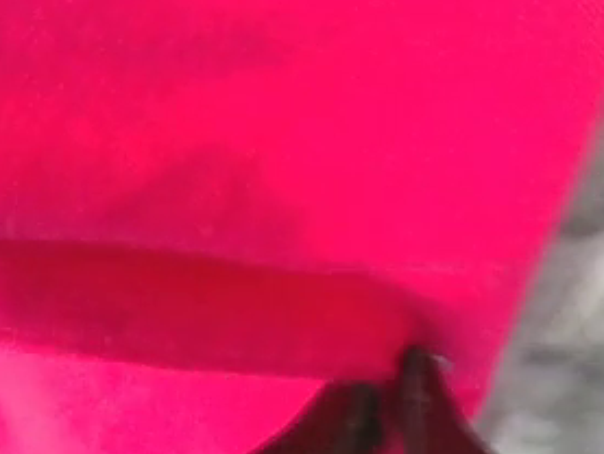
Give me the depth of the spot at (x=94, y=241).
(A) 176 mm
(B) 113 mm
(A)
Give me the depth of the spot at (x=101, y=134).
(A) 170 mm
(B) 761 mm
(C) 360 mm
(A)
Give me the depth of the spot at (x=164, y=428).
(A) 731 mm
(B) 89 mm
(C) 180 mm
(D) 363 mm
(C)
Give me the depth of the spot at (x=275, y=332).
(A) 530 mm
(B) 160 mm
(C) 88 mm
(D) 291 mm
(B)
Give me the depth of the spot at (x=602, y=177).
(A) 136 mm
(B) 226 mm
(A)
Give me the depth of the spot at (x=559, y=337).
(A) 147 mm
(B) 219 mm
(A)
